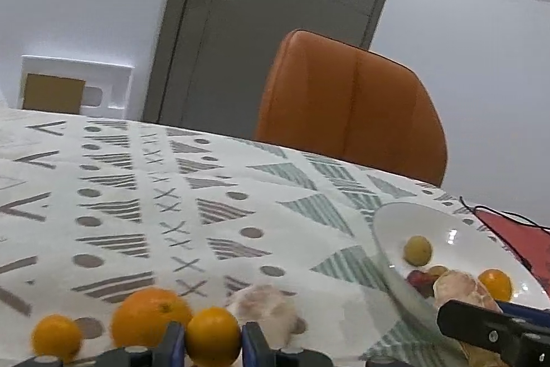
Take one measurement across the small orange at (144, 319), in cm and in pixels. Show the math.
Actual size ≈ 3.8 cm
Endpoints: (114, 342), (178, 295)
Apparent size = √((178 - 114)² + (342 - 295)²) = 79 px
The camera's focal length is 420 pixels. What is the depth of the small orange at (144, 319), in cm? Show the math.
Distance = focal length × actual size / apparent size = 420 × 3.8 / 79 = 20.2 cm
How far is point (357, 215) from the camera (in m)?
0.396
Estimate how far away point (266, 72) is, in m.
1.617
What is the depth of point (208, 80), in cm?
160.4
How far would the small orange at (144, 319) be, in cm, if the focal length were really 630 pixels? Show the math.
Distance = focal length × actual size / apparent size = 630 × 3.8 / 79 = 30.3 cm
